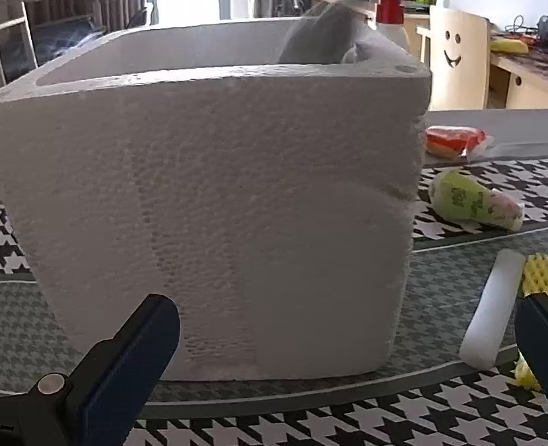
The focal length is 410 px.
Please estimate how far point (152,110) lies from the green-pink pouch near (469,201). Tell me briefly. 0.258 metres or so.
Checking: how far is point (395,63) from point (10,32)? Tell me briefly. My estimate is 3.883 metres.
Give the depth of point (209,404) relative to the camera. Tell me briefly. Point (209,404) sits about 0.202 metres away.
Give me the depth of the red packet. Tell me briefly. I'd say 0.398 metres.
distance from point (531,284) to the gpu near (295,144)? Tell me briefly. I can't tell, because I don't see any gpu.
